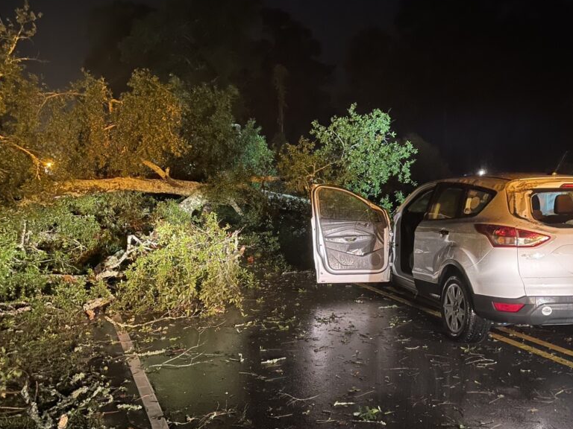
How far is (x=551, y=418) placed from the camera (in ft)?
12.9

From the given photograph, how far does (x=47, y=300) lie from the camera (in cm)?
724

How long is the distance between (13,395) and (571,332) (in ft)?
18.6

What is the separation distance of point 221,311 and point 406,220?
2871mm

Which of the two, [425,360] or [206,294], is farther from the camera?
[206,294]

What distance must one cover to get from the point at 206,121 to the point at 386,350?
9.05 metres

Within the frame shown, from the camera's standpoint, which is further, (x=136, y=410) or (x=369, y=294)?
(x=369, y=294)

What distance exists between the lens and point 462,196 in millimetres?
6003

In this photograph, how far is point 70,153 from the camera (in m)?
10.9

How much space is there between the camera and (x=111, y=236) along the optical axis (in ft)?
33.8

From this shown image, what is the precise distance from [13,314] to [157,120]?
16.4 feet

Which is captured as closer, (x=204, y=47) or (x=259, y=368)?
(x=259, y=368)

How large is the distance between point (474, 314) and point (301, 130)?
31.9 m

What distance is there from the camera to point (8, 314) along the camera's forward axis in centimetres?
688

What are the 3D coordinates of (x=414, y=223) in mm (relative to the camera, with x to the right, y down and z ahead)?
(1768, 130, 7512)

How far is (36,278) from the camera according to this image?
7.54 metres

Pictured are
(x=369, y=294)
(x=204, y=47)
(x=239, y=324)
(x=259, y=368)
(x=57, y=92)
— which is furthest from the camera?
(x=204, y=47)

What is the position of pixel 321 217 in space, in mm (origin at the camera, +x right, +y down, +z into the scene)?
(505, 50, 7767)

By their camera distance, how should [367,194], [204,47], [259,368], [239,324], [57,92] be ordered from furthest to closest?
1. [204,47]
2. [367,194]
3. [57,92]
4. [239,324]
5. [259,368]

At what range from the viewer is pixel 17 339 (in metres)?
6.09

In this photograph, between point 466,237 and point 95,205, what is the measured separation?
7.78m

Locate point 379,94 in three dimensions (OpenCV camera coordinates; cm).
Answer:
(534, -686, 3163)

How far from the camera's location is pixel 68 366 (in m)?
5.31
